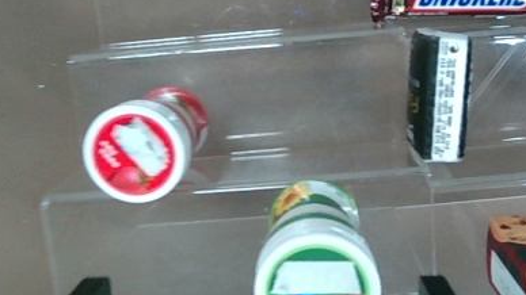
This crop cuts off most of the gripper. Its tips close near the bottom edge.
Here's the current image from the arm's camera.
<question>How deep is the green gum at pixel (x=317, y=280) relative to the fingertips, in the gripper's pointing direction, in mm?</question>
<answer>65mm more.</answer>
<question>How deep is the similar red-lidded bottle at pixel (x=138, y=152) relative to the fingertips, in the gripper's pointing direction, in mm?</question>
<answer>126mm more.</answer>
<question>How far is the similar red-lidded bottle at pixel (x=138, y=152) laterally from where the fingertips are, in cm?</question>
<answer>7.7cm left, roughly.</answer>
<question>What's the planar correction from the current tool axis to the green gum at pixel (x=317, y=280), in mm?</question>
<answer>It's 17mm right and 32mm down.</answer>
